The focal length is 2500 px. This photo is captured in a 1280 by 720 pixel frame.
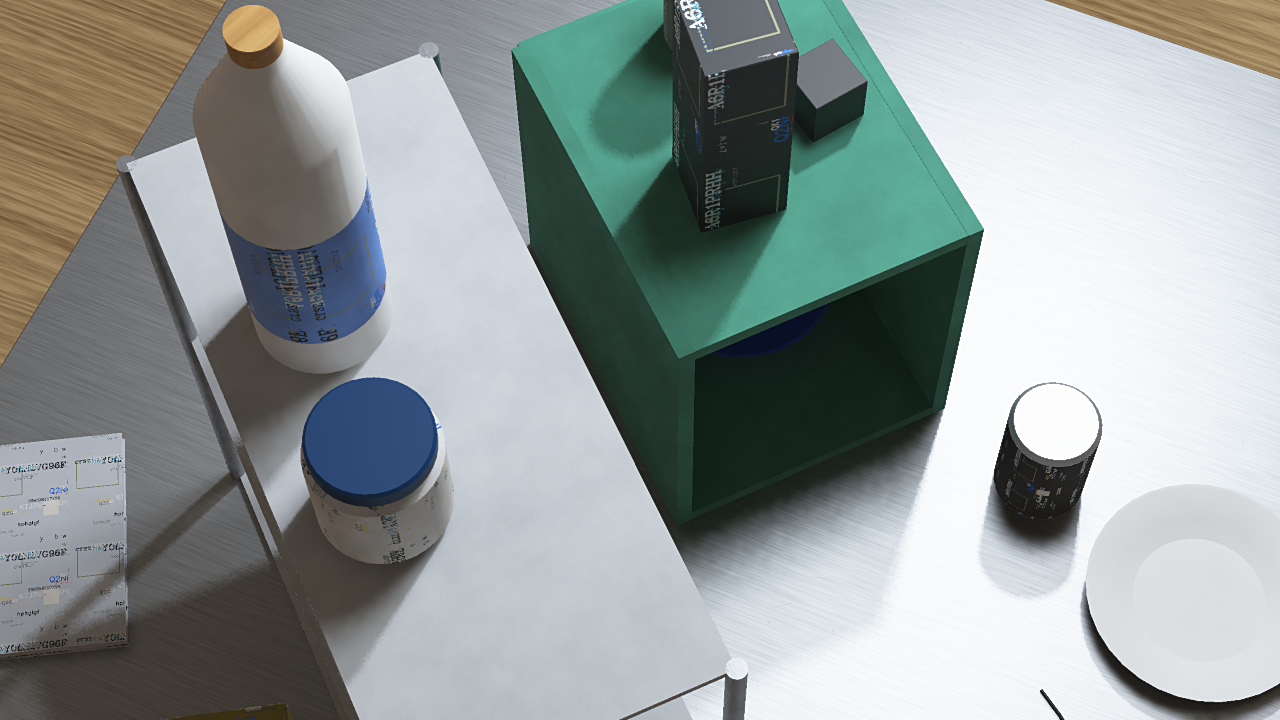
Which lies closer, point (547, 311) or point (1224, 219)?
point (547, 311)

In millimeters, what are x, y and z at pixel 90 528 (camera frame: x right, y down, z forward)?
(-447, 137, 2032)

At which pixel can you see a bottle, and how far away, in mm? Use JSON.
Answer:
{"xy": [293, 197], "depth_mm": 1380}

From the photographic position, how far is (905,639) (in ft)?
6.540

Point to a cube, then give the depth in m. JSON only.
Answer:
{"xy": [828, 91], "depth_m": 1.829}

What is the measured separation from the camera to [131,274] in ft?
7.073

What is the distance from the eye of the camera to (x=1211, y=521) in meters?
2.027

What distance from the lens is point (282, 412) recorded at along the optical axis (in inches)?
61.16

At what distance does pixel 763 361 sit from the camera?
6.876 ft

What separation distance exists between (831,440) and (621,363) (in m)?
0.198

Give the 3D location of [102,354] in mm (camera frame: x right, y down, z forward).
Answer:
(-456, -5, 2120)

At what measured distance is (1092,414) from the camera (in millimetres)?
1962

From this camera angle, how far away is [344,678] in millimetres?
1472

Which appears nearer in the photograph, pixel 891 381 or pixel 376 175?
pixel 376 175

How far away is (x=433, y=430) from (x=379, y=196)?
24.1 centimetres

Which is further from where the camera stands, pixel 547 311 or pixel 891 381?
pixel 891 381

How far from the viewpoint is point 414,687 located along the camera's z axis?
4.820 feet

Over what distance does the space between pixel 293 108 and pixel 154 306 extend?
2.745 feet

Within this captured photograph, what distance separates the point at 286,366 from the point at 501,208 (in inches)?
6.89
